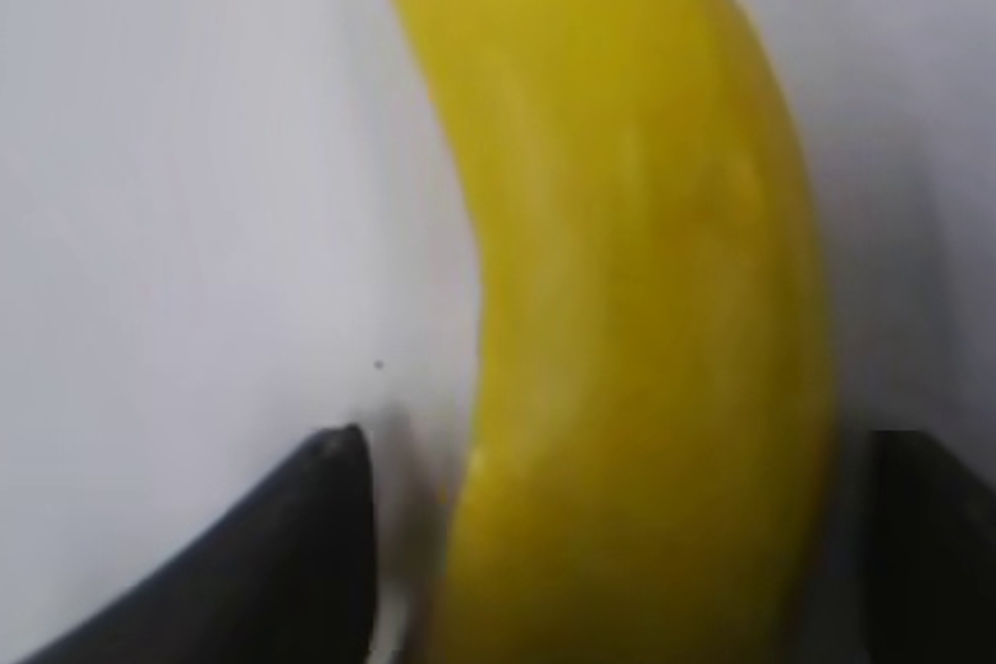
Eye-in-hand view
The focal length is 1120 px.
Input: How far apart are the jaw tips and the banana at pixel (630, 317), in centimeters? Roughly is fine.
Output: 4 centimeters
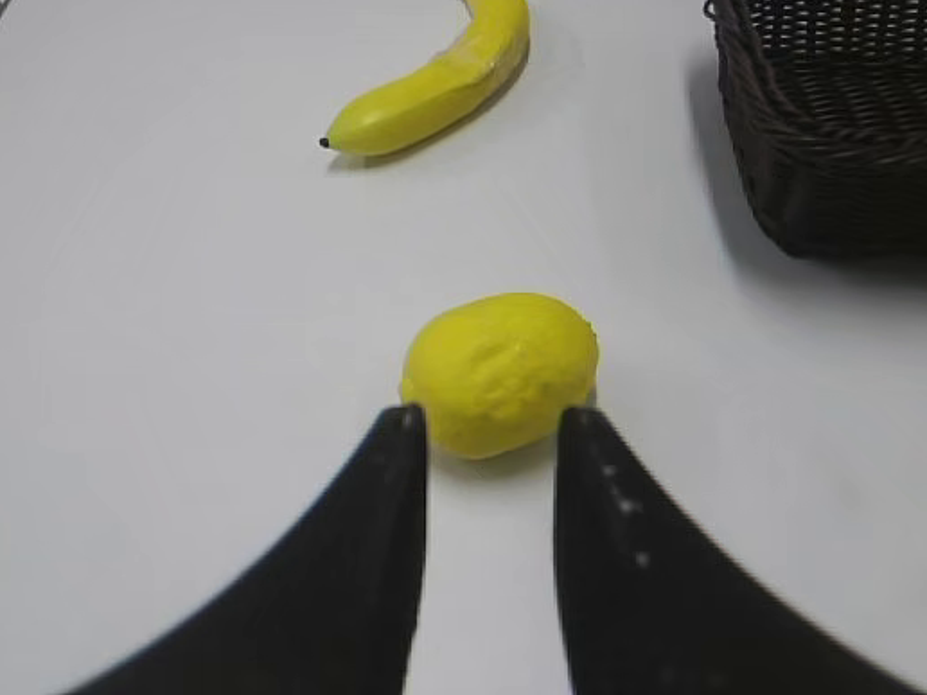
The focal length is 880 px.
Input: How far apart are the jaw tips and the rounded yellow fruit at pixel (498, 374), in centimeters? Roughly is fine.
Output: 22 centimeters
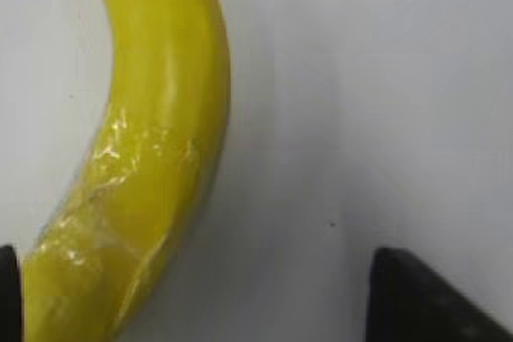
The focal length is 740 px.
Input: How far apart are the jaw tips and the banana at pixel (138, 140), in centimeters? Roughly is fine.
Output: 9 centimeters
